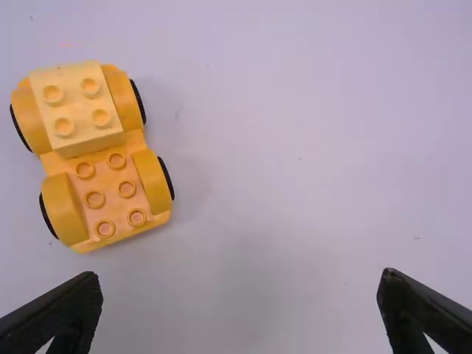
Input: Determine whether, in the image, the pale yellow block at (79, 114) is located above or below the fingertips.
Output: above
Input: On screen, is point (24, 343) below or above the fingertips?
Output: below
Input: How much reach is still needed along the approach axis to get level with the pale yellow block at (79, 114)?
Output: 62mm
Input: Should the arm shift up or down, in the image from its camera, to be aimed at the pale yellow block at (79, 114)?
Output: up
